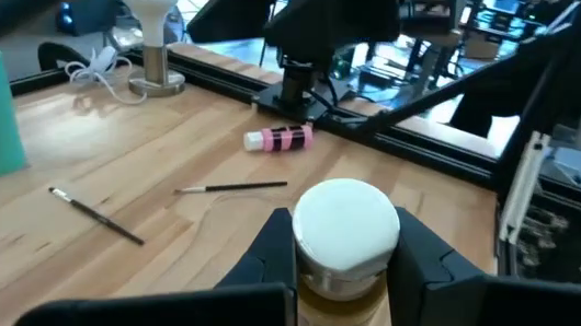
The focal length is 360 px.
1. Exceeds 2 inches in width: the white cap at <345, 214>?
nope
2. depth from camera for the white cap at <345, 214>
I'd estimate 9.1 centimeters.
